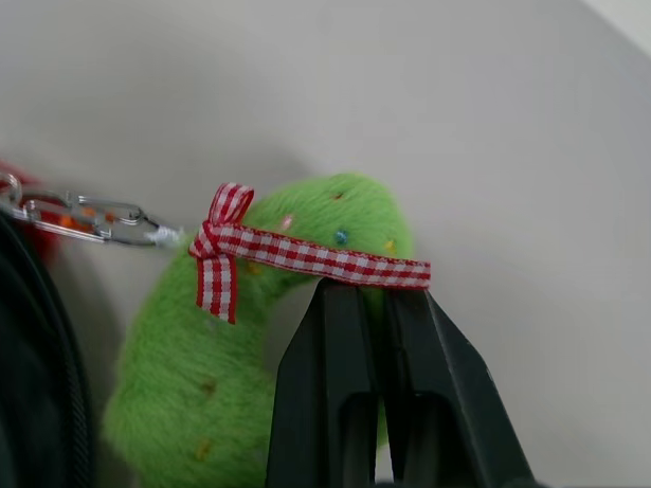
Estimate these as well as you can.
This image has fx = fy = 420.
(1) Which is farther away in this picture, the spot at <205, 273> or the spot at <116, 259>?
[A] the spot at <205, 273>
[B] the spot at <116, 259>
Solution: B
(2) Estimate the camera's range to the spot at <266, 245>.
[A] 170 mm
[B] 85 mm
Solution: B
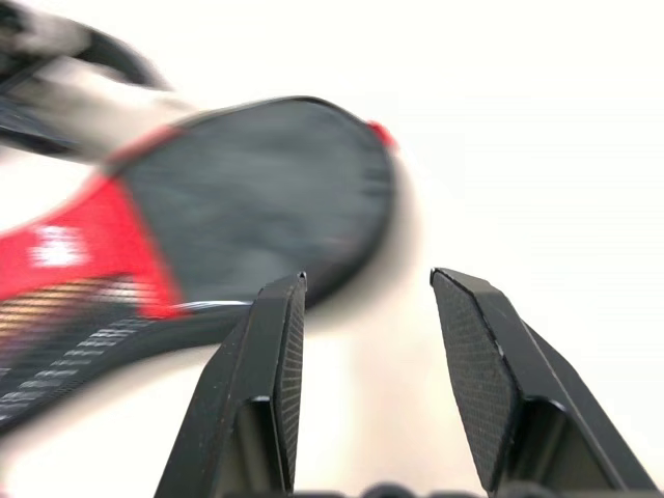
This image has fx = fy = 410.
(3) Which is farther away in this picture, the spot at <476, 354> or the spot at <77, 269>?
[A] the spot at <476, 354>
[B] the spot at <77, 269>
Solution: B
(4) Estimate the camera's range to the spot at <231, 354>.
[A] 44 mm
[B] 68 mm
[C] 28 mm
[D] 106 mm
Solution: B
